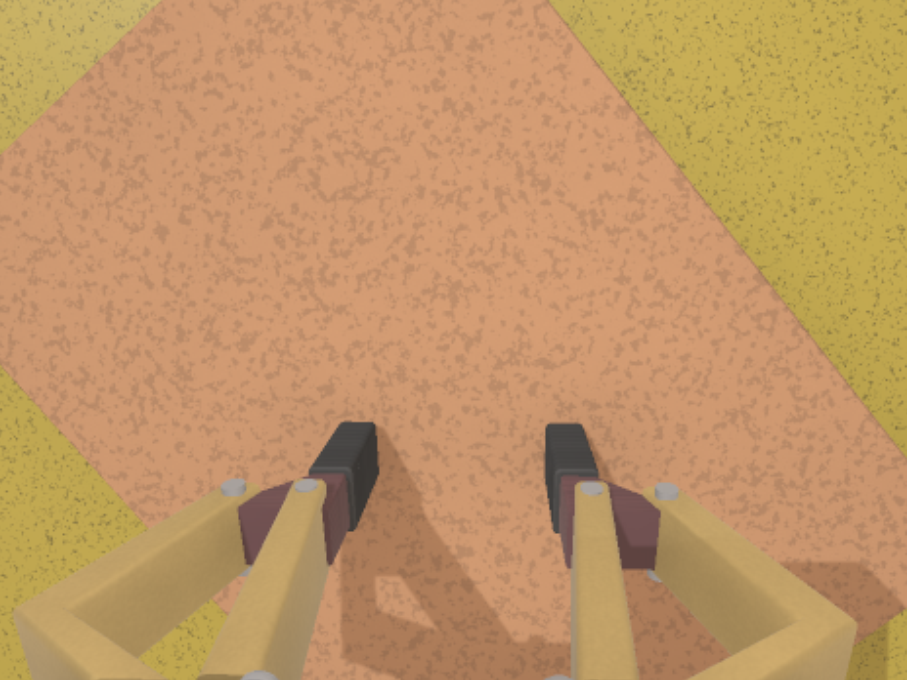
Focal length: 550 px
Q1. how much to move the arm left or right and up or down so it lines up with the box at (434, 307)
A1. Left: 0.3 inches / up: 1.5 inches

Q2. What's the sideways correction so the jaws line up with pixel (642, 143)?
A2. Right: 1.8 inches

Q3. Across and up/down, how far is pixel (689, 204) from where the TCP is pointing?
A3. Right: 2.3 inches / up: 2.5 inches

